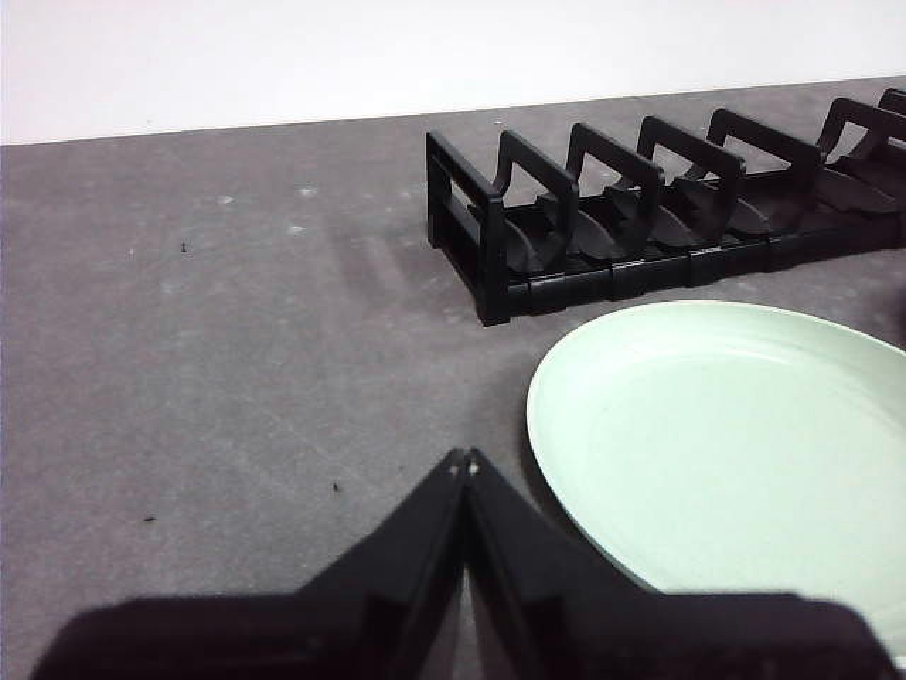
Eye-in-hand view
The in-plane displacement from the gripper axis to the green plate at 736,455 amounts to 11.9 cm to the right and 7.3 cm down.
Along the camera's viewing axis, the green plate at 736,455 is 28.1 cm out.
